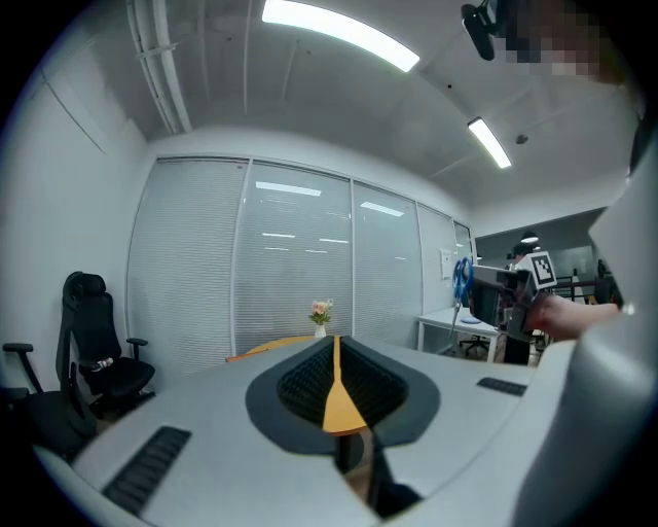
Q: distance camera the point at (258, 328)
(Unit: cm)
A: 119
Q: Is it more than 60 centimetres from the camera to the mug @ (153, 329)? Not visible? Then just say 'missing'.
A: missing
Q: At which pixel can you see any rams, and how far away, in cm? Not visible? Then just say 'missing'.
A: missing
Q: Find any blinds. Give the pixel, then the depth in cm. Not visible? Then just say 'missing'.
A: (289, 268), 134 centimetres
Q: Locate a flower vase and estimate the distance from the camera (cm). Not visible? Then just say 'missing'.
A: (322, 313), 88 centimetres
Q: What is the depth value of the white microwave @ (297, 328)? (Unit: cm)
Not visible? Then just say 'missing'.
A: missing
